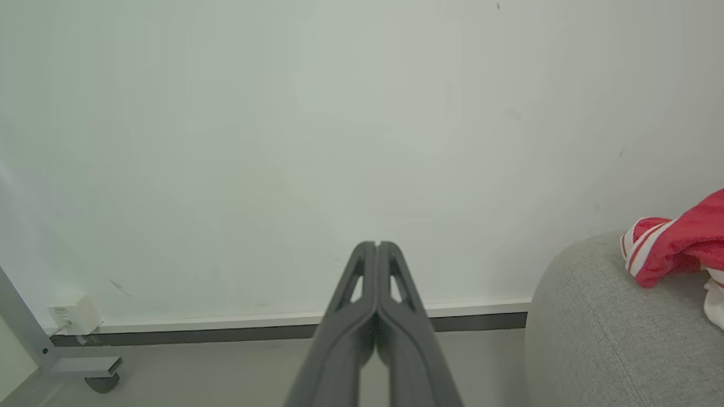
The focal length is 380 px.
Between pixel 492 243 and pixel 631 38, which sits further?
pixel 492 243

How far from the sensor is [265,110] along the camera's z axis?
655 millimetres

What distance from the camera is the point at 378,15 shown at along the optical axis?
56.8 centimetres

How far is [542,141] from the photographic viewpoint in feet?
1.94

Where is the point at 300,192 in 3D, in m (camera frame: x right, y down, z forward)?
(-0.112, -0.019, 0.703)

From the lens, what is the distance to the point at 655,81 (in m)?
0.53

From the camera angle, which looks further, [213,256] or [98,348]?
[98,348]

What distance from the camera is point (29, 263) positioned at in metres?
0.90

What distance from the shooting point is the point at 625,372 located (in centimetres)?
26.0

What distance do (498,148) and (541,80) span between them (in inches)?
4.58

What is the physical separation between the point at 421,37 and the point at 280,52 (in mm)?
221

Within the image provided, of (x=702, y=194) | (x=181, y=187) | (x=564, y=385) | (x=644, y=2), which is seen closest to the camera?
(x=564, y=385)

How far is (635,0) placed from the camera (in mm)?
495

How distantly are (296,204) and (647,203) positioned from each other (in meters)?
0.61

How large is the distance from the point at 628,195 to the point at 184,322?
95.6 centimetres

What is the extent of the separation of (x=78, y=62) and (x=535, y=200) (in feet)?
2.73

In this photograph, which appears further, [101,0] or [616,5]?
[101,0]

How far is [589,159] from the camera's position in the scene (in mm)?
587

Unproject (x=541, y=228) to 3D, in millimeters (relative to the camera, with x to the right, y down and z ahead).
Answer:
(319, 45, 648)

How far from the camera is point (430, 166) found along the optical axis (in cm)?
64.0

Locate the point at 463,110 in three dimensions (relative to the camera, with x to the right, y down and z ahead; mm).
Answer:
(161, -147, 595)

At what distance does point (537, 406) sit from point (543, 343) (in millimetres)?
86

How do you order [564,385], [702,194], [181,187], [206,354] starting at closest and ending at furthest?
1. [564,385]
2. [702,194]
3. [181,187]
4. [206,354]
